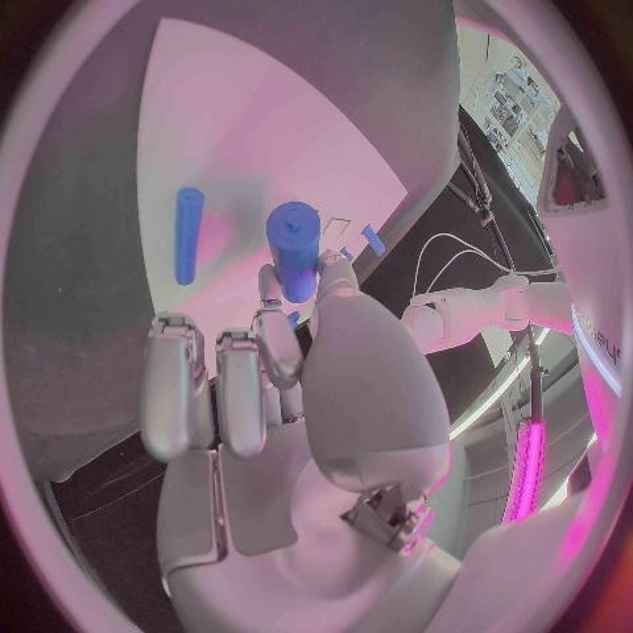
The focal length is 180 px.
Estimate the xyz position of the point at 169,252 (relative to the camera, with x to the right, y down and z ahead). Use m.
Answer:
(-0.088, -0.032, 0.088)

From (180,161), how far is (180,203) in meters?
0.017

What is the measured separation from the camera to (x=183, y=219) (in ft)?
0.232

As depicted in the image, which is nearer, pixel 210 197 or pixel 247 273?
pixel 210 197

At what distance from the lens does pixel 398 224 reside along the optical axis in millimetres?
441

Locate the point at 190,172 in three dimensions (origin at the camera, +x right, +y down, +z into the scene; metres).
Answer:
(-0.059, -0.057, 0.066)

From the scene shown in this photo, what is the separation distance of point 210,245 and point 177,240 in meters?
0.033

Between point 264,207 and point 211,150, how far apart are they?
5.6 centimetres

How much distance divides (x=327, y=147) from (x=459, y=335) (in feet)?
1.276

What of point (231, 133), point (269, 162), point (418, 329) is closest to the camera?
point (231, 133)

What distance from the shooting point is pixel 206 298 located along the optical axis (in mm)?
149

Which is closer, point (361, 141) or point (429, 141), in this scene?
point (361, 141)

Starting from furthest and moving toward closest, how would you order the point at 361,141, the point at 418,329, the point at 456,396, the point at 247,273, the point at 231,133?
the point at 456,396, the point at 418,329, the point at 247,273, the point at 361,141, the point at 231,133

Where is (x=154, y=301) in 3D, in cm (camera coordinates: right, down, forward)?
(-11.5, -0.9, 10.3)

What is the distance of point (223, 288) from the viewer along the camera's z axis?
157 millimetres

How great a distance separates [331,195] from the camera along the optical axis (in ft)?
0.522

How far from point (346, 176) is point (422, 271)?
0.655m

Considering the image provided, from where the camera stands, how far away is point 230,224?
11.0cm

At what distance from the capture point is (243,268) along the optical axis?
0.157 metres

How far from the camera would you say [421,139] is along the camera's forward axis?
17.2 centimetres

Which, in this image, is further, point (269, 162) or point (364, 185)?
point (364, 185)

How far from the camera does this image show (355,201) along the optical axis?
0.194 metres

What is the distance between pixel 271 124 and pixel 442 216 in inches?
29.98
